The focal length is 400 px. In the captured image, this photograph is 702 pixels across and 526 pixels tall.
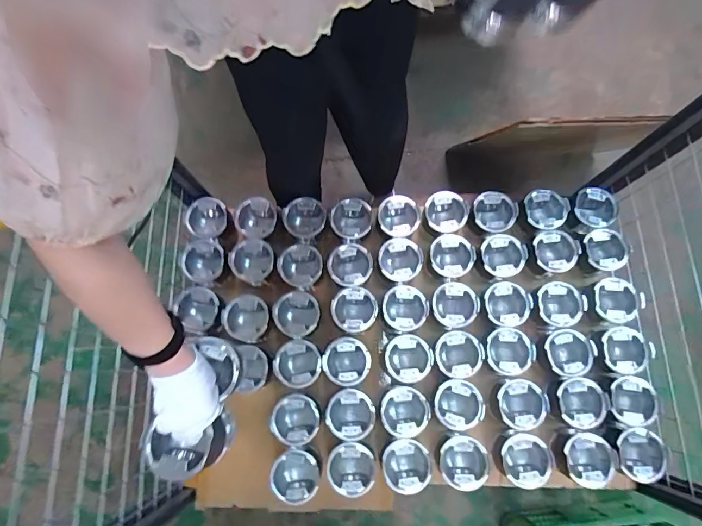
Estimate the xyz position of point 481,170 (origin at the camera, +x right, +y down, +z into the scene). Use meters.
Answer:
(0.538, -0.379, 1.641)

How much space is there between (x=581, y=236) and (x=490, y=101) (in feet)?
2.354

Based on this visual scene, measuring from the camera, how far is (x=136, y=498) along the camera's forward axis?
2.338 ft

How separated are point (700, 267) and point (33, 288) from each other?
1.066m

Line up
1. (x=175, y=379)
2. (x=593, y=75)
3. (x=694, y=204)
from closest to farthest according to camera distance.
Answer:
1. (x=175, y=379)
2. (x=694, y=204)
3. (x=593, y=75)

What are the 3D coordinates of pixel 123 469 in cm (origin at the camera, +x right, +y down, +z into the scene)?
(-38.6, 35.1, 67.7)

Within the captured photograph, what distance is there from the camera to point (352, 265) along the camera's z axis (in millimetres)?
939

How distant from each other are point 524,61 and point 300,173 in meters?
1.035

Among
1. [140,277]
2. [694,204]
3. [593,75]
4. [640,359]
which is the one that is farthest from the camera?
[593,75]

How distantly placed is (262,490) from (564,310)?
0.773 metres

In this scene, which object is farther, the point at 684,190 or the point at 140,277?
the point at 684,190

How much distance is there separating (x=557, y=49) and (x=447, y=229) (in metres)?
1.007

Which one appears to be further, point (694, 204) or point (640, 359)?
point (640, 359)

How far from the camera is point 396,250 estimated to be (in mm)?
914

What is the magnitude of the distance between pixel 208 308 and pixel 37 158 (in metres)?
0.748

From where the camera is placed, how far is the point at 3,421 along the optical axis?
450 millimetres

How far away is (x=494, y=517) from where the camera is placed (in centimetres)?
112.4

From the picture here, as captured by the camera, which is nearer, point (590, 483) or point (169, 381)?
point (169, 381)

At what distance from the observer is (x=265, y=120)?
0.778 m

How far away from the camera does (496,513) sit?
1.127 m

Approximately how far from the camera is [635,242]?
0.887m

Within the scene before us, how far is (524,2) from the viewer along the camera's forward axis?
1.699 feet

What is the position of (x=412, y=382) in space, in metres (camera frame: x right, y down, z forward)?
(0.129, 0.252, 0.841)
